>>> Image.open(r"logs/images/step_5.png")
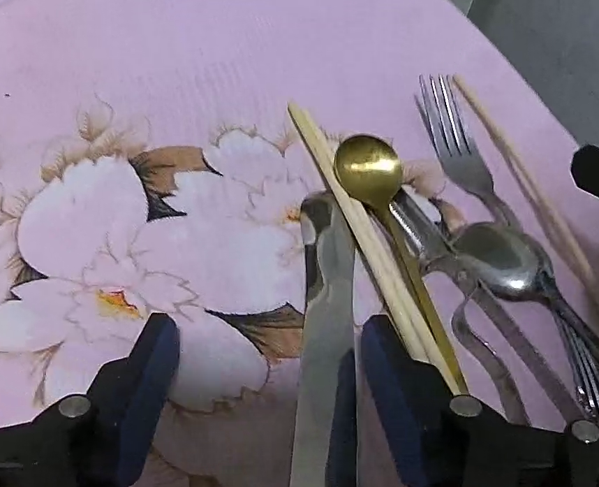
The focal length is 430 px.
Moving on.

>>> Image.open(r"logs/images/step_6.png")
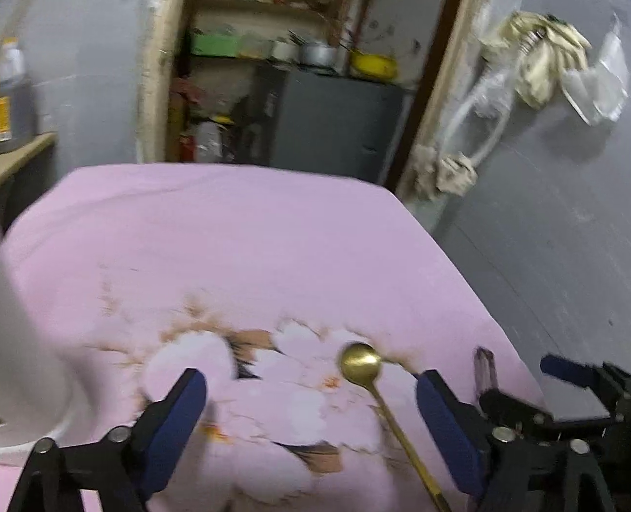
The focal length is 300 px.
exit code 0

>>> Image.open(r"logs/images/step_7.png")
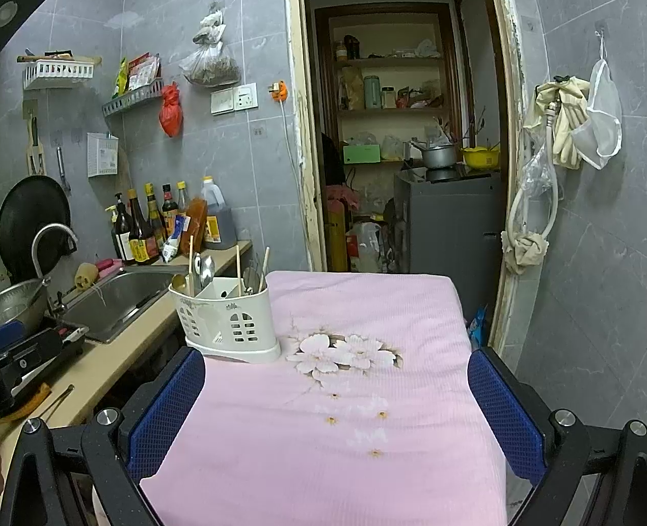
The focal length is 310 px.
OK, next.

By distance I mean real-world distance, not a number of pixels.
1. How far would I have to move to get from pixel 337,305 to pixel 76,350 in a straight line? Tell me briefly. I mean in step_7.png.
The distance separating pixel 337,305 and pixel 76,350 is roughly 57.5 centimeters.
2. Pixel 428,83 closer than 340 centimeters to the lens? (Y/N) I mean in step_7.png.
Y.
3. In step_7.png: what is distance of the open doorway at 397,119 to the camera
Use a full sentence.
Judging by eye, the open doorway at 397,119 is 204.9 centimeters from the camera.
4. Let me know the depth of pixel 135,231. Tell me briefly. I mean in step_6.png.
From the lens, pixel 135,231 is about 21.4 centimeters away.
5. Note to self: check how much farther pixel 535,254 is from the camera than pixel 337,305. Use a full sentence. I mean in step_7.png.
Pixel 535,254 sits deeper in the scene than pixel 337,305, by 13.8 centimeters.
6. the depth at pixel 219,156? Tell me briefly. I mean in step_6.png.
Pixel 219,156 has a depth from the camera of 145.1 centimeters.
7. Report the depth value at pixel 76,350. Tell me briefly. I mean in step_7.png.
The depth of pixel 76,350 is 48.3 centimeters.
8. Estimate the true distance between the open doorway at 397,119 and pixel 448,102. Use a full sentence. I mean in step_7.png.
Between the open doorway at 397,119 and pixel 448,102, the distance is 40.1 centimeters.
